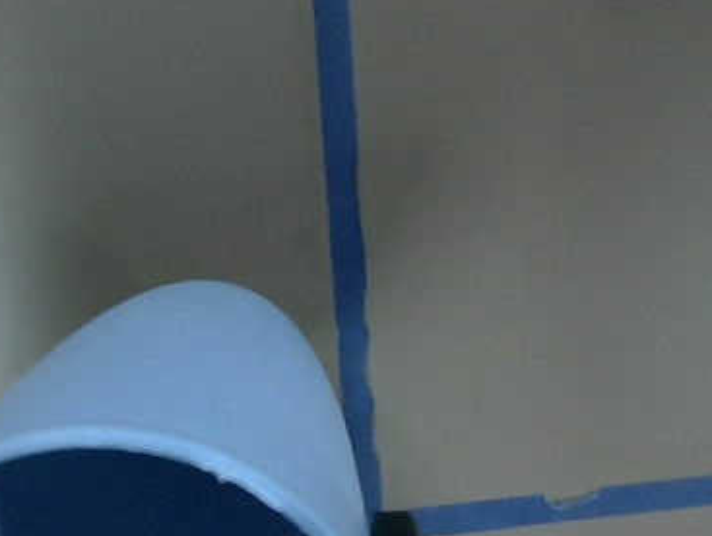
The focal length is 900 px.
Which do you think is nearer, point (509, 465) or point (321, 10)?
point (321, 10)

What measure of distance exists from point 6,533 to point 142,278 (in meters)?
0.104

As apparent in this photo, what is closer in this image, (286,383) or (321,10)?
(286,383)

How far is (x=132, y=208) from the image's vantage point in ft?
0.820

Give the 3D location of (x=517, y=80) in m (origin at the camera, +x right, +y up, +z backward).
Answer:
(0.045, 0.053, -0.256)

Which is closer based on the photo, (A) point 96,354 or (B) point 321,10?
(A) point 96,354

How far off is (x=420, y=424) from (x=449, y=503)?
2.7cm

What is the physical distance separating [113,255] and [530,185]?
121mm

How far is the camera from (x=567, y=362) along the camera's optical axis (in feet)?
0.894

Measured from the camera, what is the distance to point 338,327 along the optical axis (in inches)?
10.32

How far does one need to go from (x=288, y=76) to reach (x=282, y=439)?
14.1 cm

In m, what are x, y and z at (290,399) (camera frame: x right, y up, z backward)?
(-0.011, -0.022, -0.151)

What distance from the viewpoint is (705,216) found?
26.9cm

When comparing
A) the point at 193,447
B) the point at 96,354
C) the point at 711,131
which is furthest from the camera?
the point at 711,131

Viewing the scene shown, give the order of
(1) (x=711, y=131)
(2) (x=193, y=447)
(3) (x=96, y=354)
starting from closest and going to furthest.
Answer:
1. (2) (x=193, y=447)
2. (3) (x=96, y=354)
3. (1) (x=711, y=131)

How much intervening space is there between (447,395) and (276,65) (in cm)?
10.8

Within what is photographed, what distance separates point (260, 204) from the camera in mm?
254

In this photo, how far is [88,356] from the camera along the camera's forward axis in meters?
0.149

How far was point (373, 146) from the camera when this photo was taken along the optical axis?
25.5cm

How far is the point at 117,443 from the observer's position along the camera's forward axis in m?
0.116

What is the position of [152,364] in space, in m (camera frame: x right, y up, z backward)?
(-0.032, -0.015, -0.141)

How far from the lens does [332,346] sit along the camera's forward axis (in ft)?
0.860

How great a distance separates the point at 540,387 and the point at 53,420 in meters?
0.181
